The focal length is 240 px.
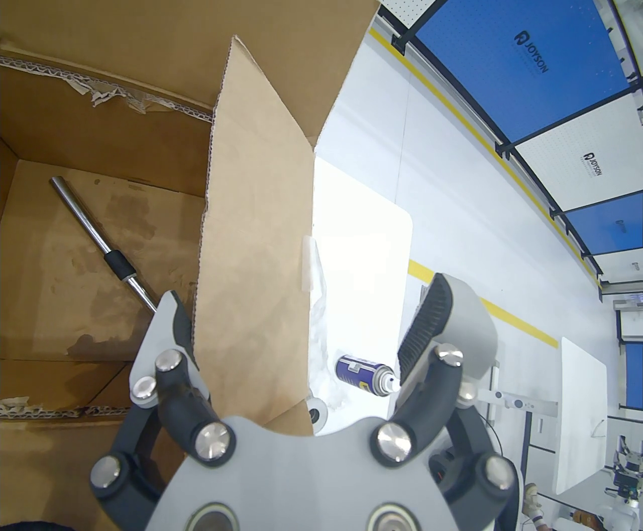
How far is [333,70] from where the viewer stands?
0.618 ft

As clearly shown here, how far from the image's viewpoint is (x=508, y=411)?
173.4 centimetres

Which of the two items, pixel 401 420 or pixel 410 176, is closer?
pixel 401 420

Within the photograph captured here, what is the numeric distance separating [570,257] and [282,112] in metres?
4.78

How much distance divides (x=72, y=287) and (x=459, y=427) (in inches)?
14.02

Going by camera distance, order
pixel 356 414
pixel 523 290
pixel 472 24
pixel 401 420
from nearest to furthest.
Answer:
pixel 401 420 < pixel 356 414 < pixel 472 24 < pixel 523 290

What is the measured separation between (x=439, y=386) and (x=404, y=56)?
8.279 feet

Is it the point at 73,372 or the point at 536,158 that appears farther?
the point at 536,158

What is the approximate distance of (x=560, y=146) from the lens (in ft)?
7.01

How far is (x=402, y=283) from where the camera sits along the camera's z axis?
505 mm

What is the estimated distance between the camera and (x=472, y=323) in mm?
81

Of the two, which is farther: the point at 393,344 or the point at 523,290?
the point at 523,290

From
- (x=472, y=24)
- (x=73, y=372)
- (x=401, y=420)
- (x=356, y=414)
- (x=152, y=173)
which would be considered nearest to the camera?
(x=401, y=420)

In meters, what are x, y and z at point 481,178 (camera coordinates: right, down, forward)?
(1.530, -0.814, 2.112)

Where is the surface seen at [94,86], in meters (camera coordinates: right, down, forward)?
(-0.167, -0.140, 0.169)

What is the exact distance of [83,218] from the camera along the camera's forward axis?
25.7 centimetres

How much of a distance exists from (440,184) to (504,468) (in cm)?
203.6

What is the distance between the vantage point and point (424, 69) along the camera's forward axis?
1.91 meters

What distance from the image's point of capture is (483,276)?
1886 millimetres

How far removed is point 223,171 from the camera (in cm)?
12.4

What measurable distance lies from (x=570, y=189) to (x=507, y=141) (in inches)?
43.17

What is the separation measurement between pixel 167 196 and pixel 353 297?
12.87 inches

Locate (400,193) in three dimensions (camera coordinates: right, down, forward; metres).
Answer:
(0.550, -0.468, 1.519)
